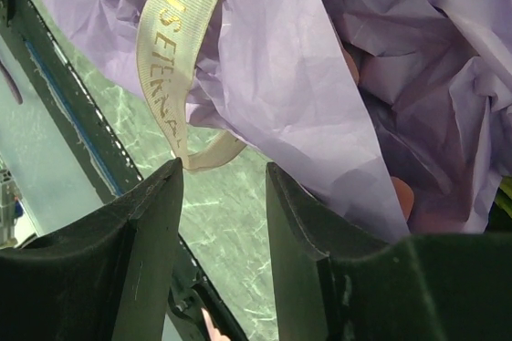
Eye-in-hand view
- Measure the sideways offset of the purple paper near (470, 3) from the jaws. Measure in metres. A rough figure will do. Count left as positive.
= -0.07
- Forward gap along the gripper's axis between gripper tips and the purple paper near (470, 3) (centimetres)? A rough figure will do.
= 2
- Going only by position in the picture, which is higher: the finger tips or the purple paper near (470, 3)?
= the purple paper near (470, 3)
